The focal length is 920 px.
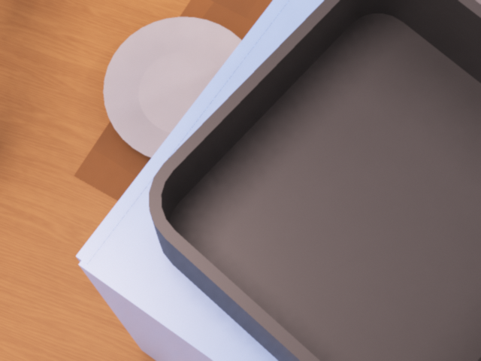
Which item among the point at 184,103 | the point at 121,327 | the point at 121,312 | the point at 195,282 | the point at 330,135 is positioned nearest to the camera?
the point at 195,282

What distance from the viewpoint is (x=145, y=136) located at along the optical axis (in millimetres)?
1181

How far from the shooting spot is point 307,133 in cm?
67.3

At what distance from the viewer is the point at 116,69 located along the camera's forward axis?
1.205 meters

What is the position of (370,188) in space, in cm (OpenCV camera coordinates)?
(9.4, 0.6, 66.1)

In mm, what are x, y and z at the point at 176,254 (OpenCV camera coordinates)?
(-41, 47, 590)

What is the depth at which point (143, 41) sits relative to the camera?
1219 mm

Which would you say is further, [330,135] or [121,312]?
[121,312]

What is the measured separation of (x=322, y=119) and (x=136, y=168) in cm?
54.1

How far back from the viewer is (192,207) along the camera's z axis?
655 mm

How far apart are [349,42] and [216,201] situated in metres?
0.160

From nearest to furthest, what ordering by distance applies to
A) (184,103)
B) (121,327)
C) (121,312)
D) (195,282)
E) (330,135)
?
(195,282)
(330,135)
(121,312)
(121,327)
(184,103)

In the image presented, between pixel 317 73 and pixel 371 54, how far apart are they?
1.73 inches

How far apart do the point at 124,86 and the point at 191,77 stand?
0.291ft

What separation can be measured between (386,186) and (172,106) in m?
0.584

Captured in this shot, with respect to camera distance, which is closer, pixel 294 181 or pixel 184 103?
pixel 294 181

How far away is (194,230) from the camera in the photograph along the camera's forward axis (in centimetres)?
65.0

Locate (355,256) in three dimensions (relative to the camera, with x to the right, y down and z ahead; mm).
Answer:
(81, 53, 646)

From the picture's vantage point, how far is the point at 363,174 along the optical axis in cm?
66.4

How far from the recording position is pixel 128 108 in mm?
1194

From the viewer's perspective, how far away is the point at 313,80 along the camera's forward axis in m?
0.685

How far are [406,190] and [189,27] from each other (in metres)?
0.632
